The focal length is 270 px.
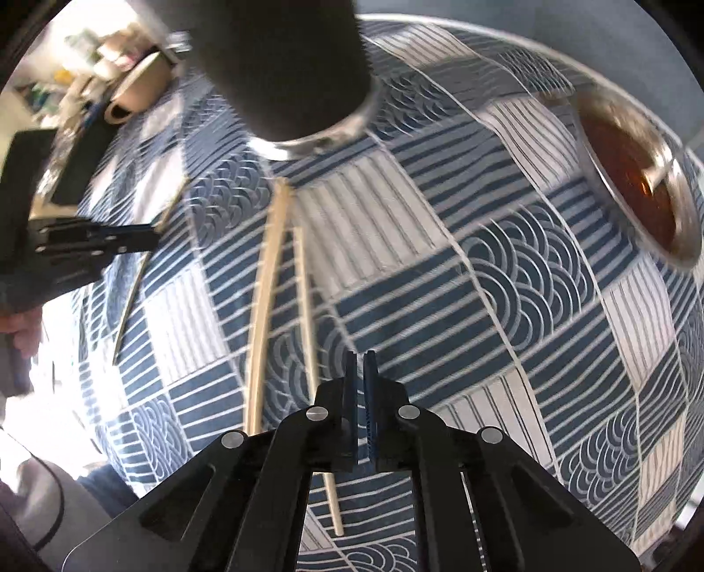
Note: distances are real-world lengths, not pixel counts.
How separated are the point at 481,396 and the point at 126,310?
0.923 feet

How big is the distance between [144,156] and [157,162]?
1.85 inches

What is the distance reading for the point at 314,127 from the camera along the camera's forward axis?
0.489 feet

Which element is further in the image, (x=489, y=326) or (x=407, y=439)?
(x=489, y=326)

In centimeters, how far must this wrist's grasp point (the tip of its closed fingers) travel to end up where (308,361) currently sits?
2.6

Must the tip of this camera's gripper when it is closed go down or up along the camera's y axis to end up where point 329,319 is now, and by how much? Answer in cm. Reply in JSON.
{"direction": "up", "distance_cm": 2.2}

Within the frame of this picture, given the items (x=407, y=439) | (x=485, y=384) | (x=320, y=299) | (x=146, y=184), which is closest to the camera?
(x=407, y=439)

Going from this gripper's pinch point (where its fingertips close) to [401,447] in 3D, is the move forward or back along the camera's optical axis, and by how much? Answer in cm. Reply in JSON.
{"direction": "back", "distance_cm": 5.9}

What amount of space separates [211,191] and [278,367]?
0.143 m

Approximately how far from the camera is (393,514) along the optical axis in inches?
4.54

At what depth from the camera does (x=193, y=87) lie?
231 mm

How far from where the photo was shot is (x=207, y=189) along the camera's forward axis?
182 millimetres

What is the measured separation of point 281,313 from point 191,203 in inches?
5.03

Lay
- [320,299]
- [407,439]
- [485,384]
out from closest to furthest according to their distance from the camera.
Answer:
[407,439], [485,384], [320,299]

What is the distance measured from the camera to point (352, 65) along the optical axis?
0.385 ft

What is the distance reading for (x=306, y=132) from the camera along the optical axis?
0.151m

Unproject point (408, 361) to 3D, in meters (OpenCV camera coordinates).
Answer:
(0.028, 0.034, 0.131)

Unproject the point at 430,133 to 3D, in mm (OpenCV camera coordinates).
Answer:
(51, -103, 149)

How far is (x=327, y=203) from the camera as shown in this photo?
0.510 ft

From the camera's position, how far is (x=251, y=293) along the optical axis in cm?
15.6

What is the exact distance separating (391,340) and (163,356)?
16.8 cm

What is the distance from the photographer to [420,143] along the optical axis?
0.491 ft

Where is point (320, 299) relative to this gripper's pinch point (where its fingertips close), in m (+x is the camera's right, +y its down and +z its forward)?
(-0.018, -0.033, 0.017)

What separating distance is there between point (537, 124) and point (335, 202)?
162 millimetres

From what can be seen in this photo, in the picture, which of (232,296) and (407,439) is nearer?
(407,439)

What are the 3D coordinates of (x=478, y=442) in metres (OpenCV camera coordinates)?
(0.037, 0.044, 0.064)
